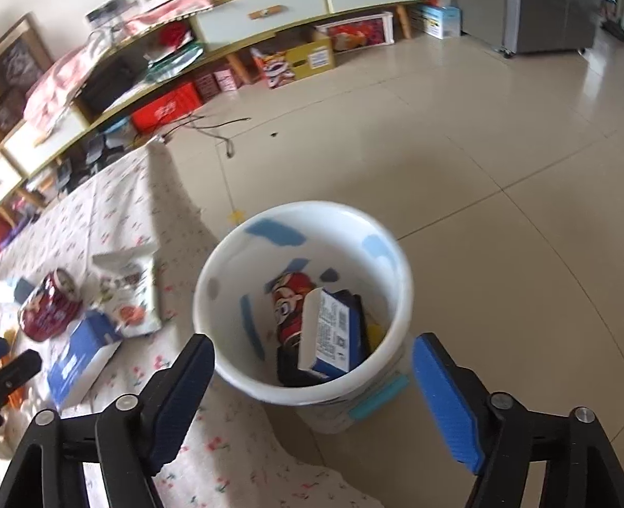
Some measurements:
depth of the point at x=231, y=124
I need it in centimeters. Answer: It's about 99.3 cm away.
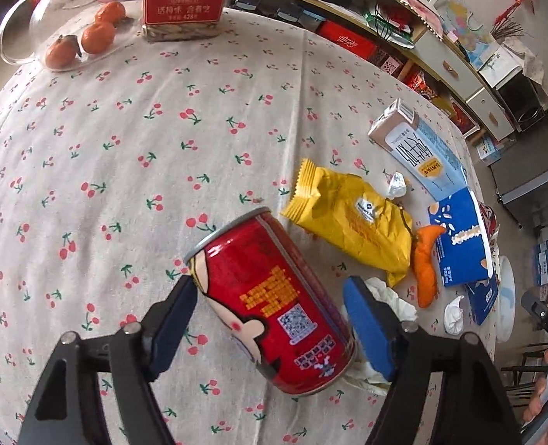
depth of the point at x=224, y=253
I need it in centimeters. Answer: It's about 9.1 cm away.
